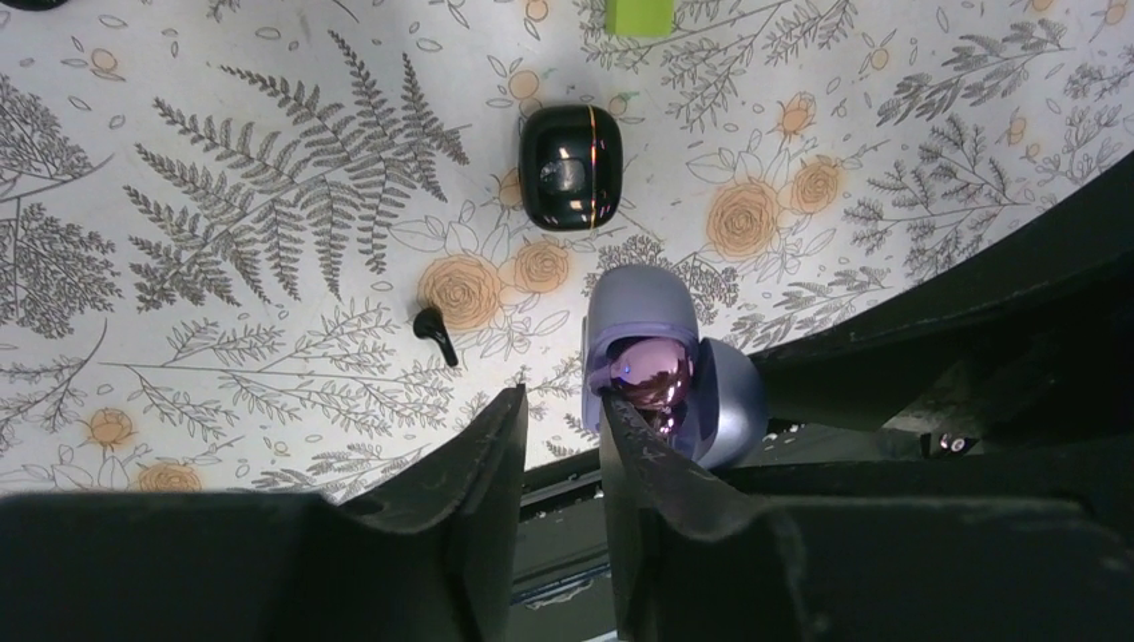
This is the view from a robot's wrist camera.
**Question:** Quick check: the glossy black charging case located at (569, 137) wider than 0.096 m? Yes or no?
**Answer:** no

